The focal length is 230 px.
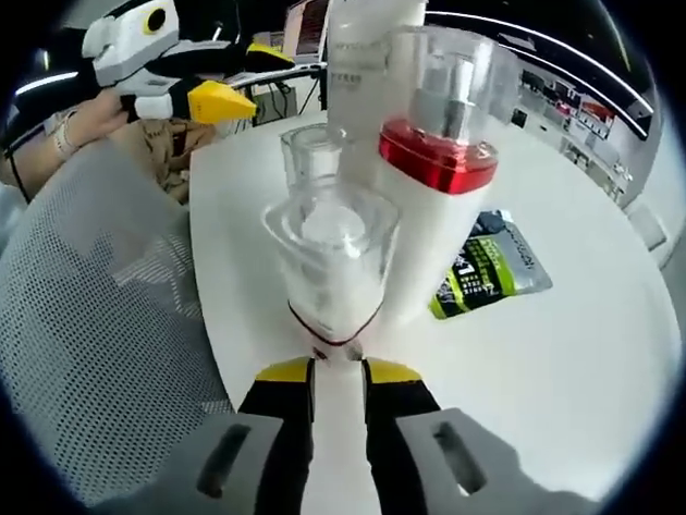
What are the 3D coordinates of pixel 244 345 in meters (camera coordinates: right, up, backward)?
(-0.070, -0.063, -0.144)

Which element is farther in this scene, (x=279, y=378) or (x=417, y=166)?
(x=279, y=378)

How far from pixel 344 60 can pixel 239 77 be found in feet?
1.836

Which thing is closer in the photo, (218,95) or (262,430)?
(262,430)

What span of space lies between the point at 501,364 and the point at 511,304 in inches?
2.27

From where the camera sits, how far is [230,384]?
125 millimetres

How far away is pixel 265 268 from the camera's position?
0.618 ft

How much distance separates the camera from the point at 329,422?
113mm

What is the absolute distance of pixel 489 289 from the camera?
0.556 feet

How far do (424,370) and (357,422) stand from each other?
0.055 meters

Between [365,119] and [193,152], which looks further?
[193,152]

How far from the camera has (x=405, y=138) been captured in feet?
0.215

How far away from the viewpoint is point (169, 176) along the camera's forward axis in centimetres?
51.7

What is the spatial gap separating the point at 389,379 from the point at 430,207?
7.0 centimetres

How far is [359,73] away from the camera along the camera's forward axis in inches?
2.91

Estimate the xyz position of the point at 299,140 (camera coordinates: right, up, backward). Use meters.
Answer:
(-0.017, 0.047, -0.083)

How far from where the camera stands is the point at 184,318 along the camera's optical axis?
0.525 feet
